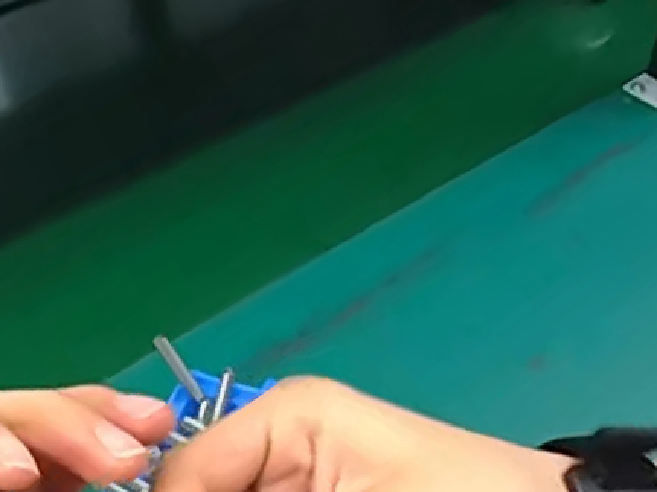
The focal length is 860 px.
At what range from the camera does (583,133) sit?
594mm

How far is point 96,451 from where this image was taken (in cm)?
16.9

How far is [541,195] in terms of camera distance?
0.554 m

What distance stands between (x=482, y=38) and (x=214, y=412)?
1.887ft

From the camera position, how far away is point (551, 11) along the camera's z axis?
75.8cm

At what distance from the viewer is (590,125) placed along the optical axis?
1.957ft

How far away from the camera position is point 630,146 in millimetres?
583

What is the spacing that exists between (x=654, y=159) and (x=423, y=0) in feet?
1.073

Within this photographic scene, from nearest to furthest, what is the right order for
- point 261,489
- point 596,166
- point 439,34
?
point 261,489 → point 596,166 → point 439,34

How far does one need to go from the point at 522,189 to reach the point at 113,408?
0.417m

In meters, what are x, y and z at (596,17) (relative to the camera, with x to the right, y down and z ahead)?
(0.228, -0.195, 0.736)

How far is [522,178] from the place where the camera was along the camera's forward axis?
55.9cm

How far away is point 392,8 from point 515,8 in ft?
0.411

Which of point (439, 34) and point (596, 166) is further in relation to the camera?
point (439, 34)

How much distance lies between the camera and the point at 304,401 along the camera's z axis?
21.8 centimetres

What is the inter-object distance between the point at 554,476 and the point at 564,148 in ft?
1.284

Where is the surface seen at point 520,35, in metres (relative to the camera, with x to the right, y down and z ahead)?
(0.177, -0.194, 0.798)

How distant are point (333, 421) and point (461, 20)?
66.5cm

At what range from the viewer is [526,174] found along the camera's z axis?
0.561 m

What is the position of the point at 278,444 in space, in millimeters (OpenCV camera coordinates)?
(-13, 49, 214)

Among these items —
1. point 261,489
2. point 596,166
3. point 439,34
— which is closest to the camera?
point 261,489
